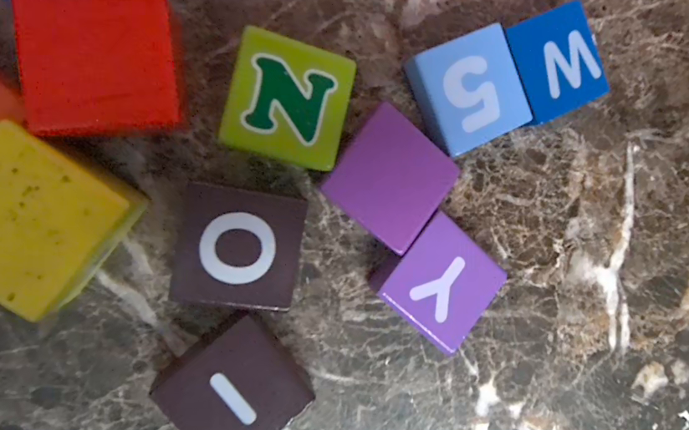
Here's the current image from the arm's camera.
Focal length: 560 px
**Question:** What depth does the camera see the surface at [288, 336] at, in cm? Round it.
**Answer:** 17 centimetres

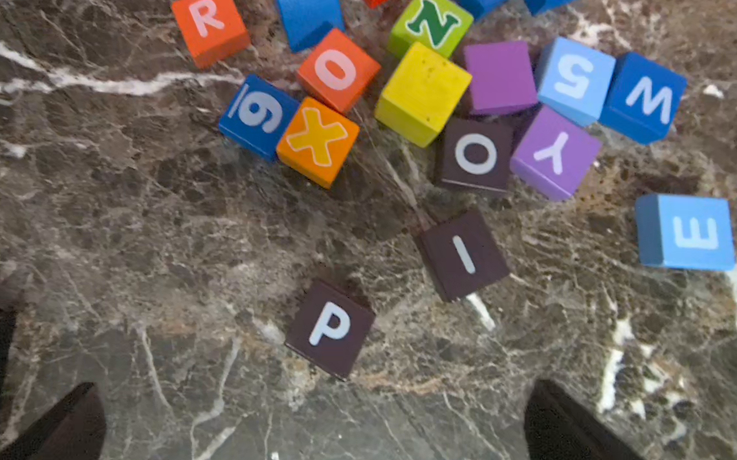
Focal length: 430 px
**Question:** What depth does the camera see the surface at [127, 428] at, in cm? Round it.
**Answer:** 19 centimetres

